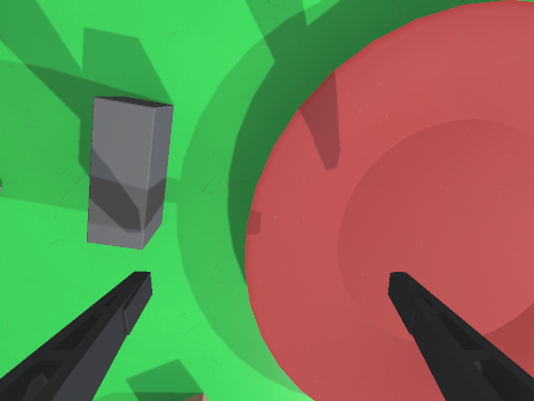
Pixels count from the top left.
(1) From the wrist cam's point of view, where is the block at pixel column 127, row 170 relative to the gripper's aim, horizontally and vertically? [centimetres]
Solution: left 5.1 / up 3.5
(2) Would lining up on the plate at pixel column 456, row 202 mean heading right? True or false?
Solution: true
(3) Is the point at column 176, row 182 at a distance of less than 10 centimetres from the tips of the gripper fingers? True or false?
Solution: true
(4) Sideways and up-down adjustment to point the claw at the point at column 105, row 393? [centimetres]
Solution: left 8.8 / down 9.0
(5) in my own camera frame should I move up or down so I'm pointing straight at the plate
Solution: up
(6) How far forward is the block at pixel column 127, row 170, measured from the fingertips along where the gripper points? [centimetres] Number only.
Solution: 1.9
